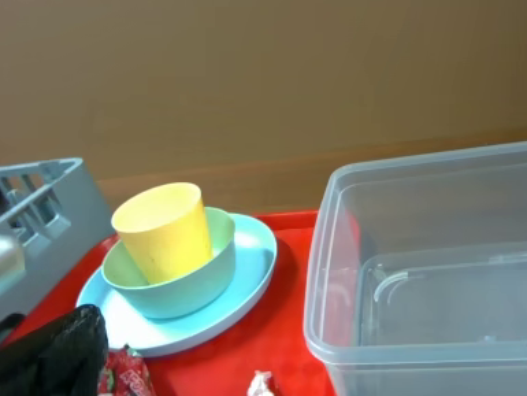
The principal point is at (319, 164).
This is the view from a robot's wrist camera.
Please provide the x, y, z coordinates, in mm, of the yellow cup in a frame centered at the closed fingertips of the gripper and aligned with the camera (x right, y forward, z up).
-125, 256, -11

